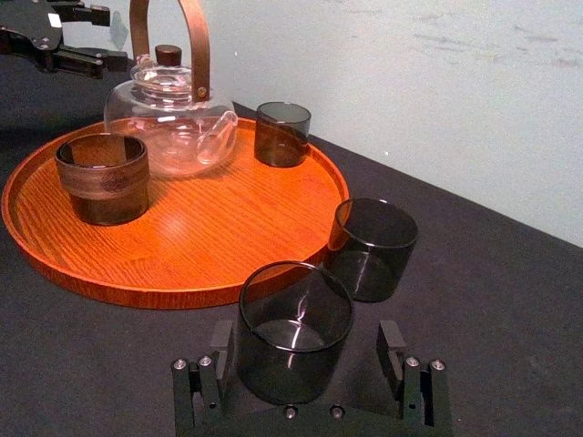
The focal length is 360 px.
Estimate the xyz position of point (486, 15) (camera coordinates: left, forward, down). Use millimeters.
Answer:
(-195, 359, -211)

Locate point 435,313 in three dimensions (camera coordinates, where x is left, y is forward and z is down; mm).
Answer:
(-112, 281, 71)

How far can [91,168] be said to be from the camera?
0.900 ft

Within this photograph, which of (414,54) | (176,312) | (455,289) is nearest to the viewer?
(176,312)

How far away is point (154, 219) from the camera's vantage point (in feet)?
1.074

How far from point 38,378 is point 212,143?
239 mm

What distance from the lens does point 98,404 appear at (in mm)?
196

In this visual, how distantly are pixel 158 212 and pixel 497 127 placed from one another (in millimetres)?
369

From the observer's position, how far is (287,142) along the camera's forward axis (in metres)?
0.418

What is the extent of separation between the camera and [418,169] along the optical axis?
1.535ft

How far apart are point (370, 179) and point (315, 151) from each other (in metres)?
0.077

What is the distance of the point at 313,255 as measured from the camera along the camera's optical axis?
0.960 ft

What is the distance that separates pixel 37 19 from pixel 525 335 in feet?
1.628

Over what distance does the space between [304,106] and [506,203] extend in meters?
0.301

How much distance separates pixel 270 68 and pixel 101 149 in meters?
0.307

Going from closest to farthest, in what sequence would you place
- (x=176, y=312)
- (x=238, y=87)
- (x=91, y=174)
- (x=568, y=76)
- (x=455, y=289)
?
1. (x=176, y=312)
2. (x=91, y=174)
3. (x=455, y=289)
4. (x=568, y=76)
5. (x=238, y=87)

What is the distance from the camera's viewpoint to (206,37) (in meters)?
0.319

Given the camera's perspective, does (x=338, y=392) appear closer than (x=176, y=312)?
Yes

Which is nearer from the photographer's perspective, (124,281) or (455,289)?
(124,281)

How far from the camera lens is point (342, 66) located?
0.473 m

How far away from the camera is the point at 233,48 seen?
0.568m

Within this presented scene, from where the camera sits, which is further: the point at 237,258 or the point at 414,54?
the point at 414,54

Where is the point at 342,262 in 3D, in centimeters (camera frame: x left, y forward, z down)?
(-3.7, 27.2, 2.9)
